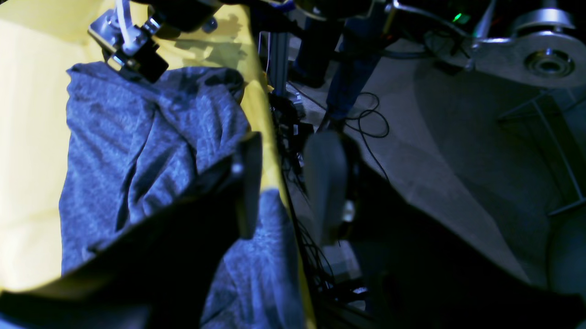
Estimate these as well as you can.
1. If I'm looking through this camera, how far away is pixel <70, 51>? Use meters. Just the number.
0.301
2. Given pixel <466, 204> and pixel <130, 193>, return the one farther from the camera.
pixel <466, 204>
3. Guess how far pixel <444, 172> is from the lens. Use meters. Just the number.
1.097
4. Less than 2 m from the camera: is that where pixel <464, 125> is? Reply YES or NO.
YES
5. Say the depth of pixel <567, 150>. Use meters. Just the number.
1.194
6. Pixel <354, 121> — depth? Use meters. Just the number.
1.162
